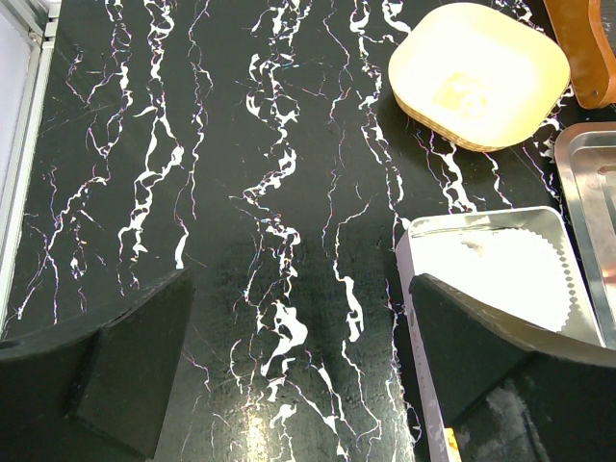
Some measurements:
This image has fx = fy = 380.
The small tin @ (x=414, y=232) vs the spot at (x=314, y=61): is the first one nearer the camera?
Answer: yes
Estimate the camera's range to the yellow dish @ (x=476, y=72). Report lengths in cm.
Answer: approximately 37.2 cm
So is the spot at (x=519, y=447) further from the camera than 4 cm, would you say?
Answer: yes
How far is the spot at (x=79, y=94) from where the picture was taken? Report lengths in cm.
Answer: approximately 38.4 cm
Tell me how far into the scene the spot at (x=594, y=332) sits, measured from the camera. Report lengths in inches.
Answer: approximately 9.7 in
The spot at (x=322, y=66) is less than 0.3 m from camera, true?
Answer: no
